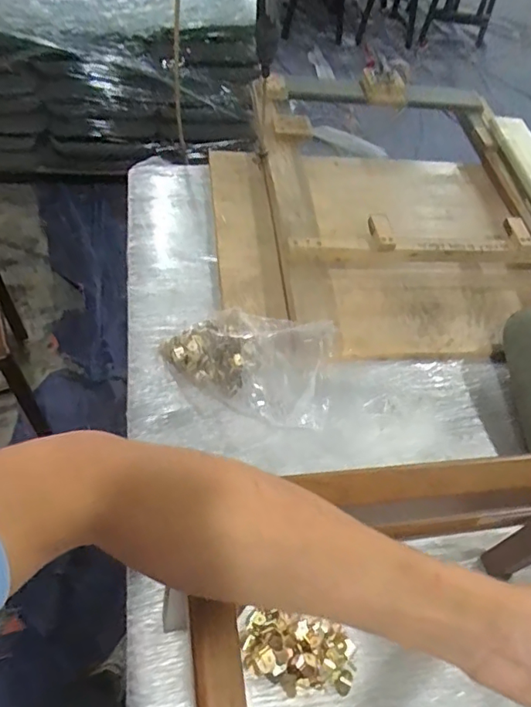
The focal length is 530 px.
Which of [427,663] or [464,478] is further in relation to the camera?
[427,663]

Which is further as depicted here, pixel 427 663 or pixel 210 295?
pixel 210 295

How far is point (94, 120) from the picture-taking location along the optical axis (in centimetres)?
211.9

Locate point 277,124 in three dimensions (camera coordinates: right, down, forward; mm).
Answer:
(29, -550, 1285)

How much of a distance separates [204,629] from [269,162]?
1.083 meters

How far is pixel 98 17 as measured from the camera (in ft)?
5.527

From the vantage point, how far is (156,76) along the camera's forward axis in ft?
6.347

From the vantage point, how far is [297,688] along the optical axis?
654 millimetres

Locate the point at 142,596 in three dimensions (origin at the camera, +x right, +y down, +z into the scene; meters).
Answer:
(-0.166, 0.328, 0.706)

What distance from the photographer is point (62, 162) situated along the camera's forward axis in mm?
2258

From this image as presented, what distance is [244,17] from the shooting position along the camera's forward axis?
185.3cm

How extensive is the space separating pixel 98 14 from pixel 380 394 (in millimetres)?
1531

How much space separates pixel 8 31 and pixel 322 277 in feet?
4.927

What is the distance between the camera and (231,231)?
3.683 ft

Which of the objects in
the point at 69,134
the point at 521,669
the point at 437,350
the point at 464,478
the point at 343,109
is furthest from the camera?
the point at 343,109

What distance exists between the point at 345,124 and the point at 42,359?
1759 mm

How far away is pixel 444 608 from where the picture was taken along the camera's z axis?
0.287m

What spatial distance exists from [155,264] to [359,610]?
2.929ft

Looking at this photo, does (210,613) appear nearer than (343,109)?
Yes

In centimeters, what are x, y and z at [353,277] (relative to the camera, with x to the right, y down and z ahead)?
(17.3, -15.0, 104.8)

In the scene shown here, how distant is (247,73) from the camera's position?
182.0 cm

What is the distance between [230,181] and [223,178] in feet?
0.083

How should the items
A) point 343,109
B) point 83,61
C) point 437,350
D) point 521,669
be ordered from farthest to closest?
point 343,109, point 83,61, point 437,350, point 521,669
